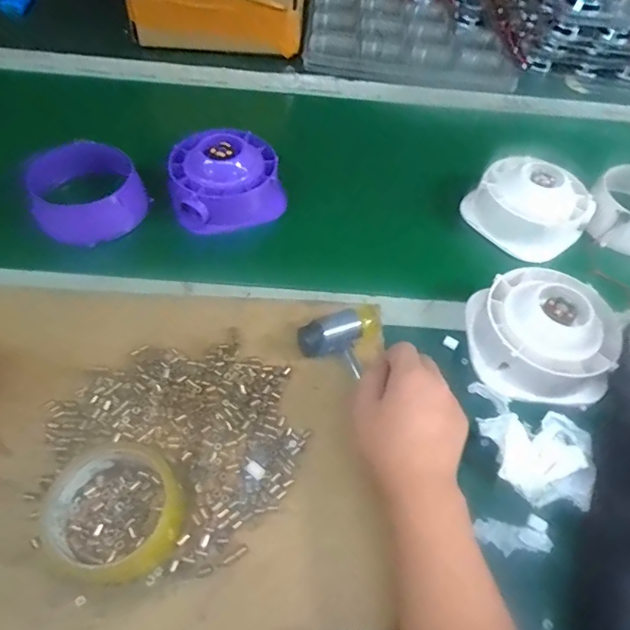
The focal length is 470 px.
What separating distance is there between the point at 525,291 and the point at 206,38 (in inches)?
28.98

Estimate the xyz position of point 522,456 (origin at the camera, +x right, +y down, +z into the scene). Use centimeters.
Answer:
(17.7, 12.1, 40.1)

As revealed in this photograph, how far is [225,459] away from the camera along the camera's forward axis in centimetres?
39.6

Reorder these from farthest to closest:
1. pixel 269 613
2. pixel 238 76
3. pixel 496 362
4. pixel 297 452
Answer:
pixel 238 76 → pixel 496 362 → pixel 297 452 → pixel 269 613

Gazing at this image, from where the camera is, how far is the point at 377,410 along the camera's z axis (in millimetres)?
382

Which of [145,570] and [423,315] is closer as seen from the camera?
[145,570]

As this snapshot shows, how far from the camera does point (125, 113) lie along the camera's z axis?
911 mm

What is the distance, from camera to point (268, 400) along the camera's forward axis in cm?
43.1

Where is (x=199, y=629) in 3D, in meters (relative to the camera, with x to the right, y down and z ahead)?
(-0.082, 0.223, 0.334)

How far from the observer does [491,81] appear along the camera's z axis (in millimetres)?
802

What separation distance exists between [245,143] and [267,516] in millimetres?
427

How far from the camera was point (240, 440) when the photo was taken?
1.333 ft

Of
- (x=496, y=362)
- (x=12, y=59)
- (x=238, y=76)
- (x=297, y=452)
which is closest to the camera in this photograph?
(x=297, y=452)

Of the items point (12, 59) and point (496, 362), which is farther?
point (12, 59)

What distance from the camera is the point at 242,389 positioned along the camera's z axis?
432mm

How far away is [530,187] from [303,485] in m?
0.440

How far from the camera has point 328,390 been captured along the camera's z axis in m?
0.450

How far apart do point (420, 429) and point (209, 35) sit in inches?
32.26

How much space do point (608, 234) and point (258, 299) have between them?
0.445 meters

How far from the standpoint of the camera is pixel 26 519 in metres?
0.362

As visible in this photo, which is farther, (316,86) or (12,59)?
(12,59)

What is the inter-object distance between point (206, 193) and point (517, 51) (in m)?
0.644

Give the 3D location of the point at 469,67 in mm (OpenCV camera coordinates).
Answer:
(266, -425, 809)
